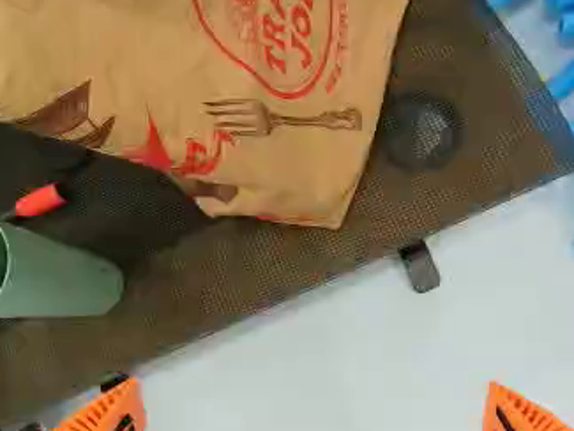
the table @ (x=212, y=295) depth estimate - 47.8 cm
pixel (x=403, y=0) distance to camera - 50.9 cm
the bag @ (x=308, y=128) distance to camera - 39.3 cm
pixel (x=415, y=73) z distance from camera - 50.0 cm
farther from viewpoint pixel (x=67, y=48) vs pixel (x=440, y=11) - pixel (x=440, y=11)
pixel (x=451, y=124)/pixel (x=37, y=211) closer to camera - pixel (x=451, y=124)
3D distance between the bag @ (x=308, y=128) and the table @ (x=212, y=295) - 21.3 cm
